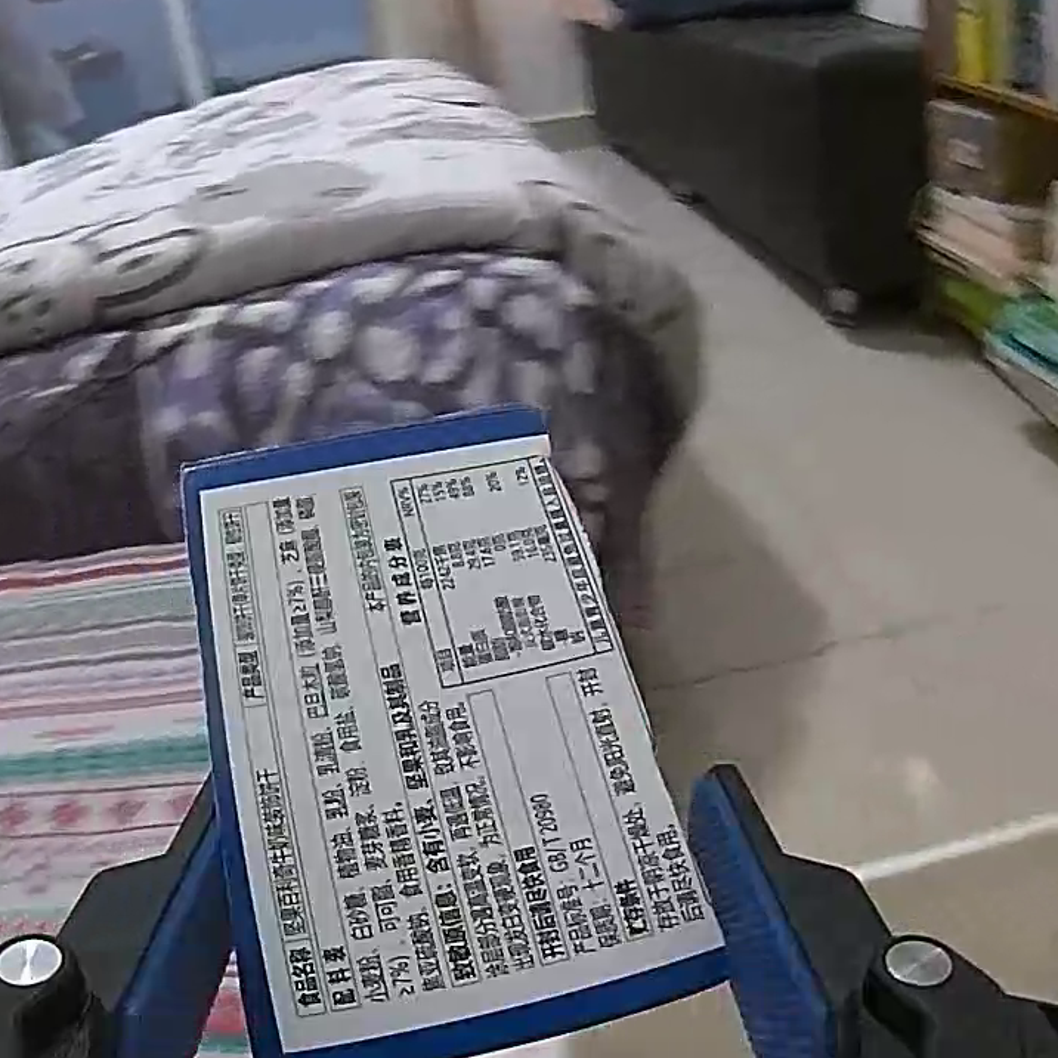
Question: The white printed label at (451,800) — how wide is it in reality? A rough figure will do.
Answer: Approximately 5 centimetres

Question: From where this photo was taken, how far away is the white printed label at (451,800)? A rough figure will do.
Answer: Approximately 11 centimetres

